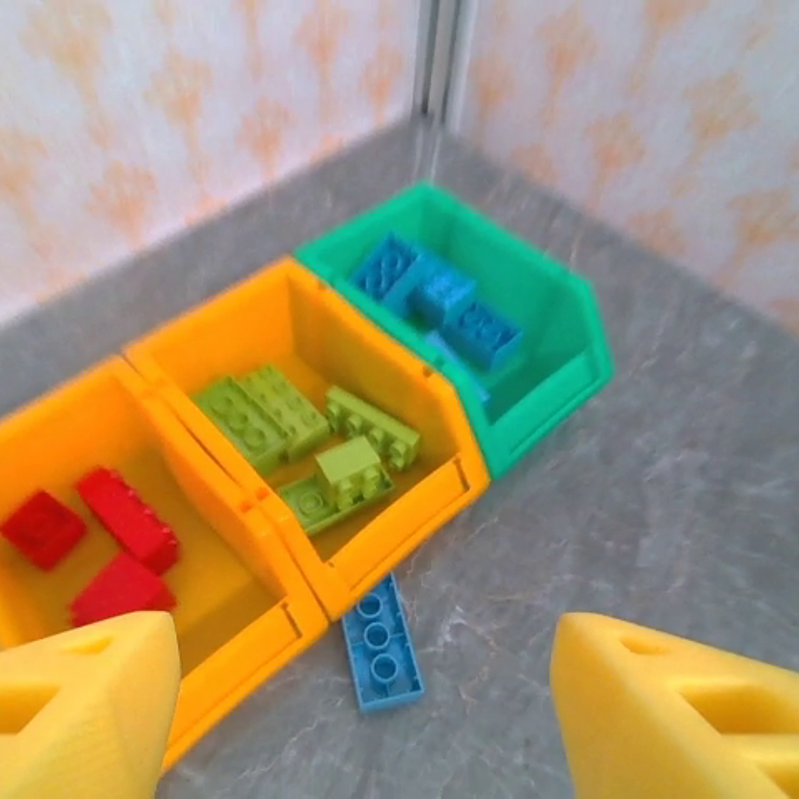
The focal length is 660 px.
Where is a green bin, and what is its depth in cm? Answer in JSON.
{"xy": [563, 357], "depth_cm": 43.6}
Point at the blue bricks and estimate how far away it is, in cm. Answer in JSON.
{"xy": [433, 303], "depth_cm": 44.2}
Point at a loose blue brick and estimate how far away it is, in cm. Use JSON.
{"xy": [380, 640], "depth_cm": 33.3}
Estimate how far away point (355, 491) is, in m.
0.370
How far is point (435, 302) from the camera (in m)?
0.439
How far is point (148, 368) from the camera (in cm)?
35.4
